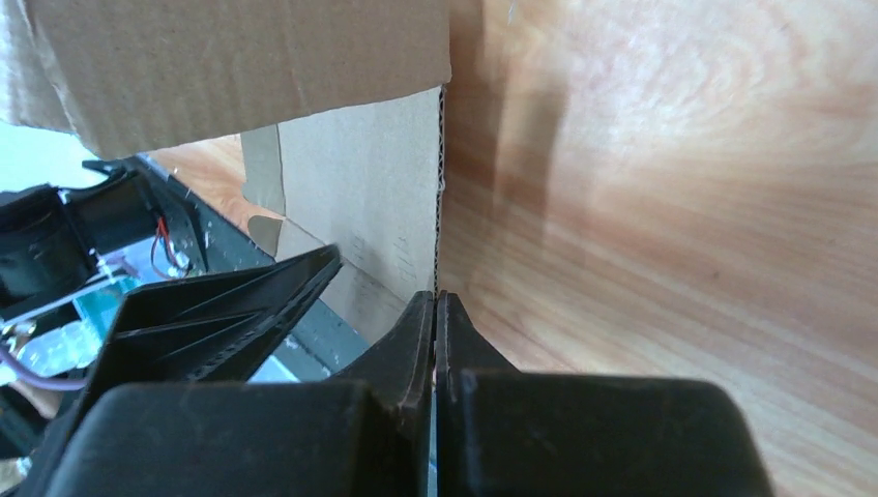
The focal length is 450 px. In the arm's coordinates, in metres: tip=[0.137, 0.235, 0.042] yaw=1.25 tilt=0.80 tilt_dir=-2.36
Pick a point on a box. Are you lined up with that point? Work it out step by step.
Box: at (327, 54)
Spot straight below the gripper: (477, 259)
Offset right in the picture ~ -0.021 m
Offset up in the picture ~ 0.075 m
Picture right, in the arm's axes = (cos(yaw), sin(yaw)) = (cos(1.25), sin(1.25)) = (0.315, 0.949)
Picture up, in the arm's axes = (-sin(yaw), cos(yaw)) = (-0.949, 0.315)
Move = offset right * picture right + offset up * picture up = -0.021 * (0.315, 0.949) + 0.075 * (-0.949, 0.315) = (-0.078, 0.004) m
Target = tip + move = (0.137, 0.235) + (-0.078, 0.004) = (0.059, 0.239) m
Distance to move = sqrt((-0.078)**2 + 0.004**2) = 0.078 m
Lined up (within 0.02 m)? 0.078 >= 0.02, so no
